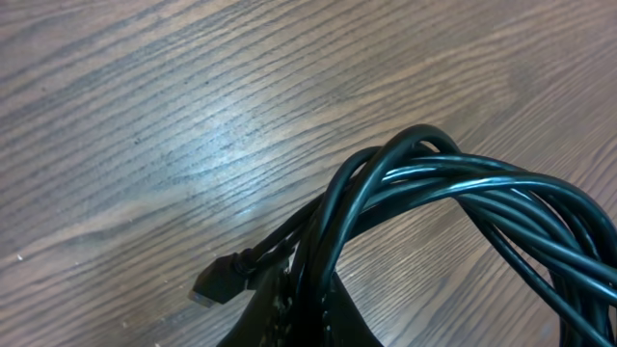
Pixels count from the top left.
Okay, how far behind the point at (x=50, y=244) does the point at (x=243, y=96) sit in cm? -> 4.6 centimeters
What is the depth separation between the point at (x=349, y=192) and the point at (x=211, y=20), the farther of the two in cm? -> 13.0 centimeters
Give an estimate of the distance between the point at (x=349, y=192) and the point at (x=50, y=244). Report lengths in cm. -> 17.9 centimeters
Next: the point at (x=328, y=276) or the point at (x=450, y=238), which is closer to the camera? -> the point at (x=328, y=276)
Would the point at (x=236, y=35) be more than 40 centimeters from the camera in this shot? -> no
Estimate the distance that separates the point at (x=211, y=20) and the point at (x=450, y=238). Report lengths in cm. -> 24.7 centimeters
